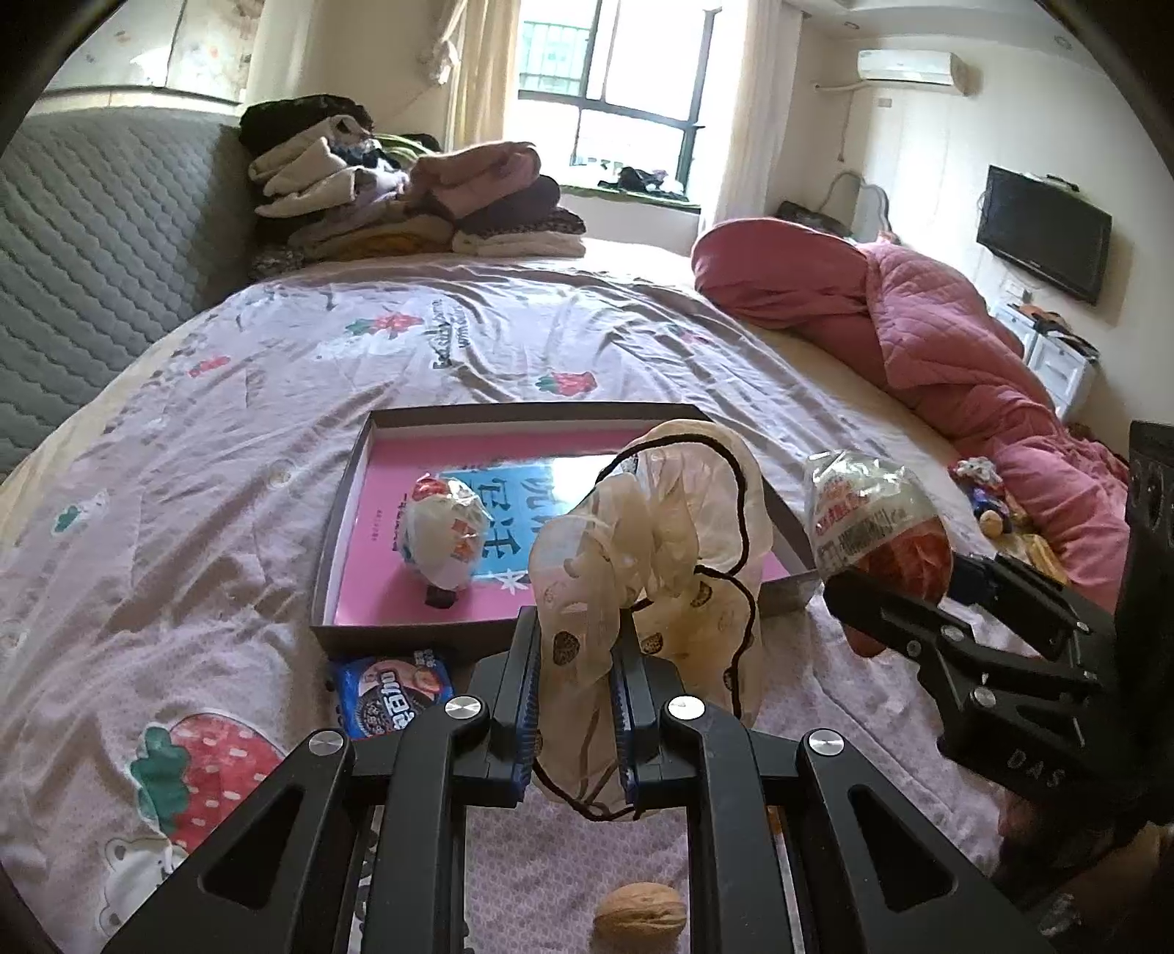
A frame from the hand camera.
Query: How wide is the wrapped snack ball at (444, 531), for grasping purposes? I need it in inches. Answer in JSON.
Result: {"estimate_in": 1.9}
Query: Which object, the cream sheer scrunchie at (660, 557) or the wrapped snack ball at (444, 531), has more distance to the camera? Answer in JSON.
Result: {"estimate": "wrapped snack ball"}
Query: Which is nearer to us in this shot, the blue cookie packet at (392, 690) or the pink quilt at (938, 360)? Answer in JSON.
Result: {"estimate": "blue cookie packet"}
Query: Q: distance between the pink quilt at (938, 360) and the cream sheer scrunchie at (660, 557)? I need it in inches. Answer in JSON.
Result: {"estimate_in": 29.7}
